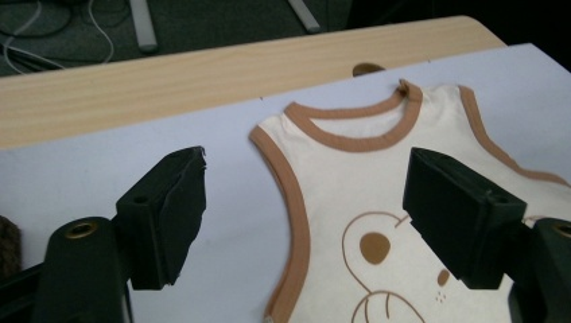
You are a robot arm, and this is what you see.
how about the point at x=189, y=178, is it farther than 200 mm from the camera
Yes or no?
No.
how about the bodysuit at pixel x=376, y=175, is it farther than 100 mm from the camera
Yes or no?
Yes.
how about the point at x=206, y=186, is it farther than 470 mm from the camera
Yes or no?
No.
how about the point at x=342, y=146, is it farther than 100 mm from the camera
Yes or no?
Yes.
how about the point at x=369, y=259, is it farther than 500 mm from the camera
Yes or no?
No.
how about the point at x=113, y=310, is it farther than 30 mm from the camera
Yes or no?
Yes.
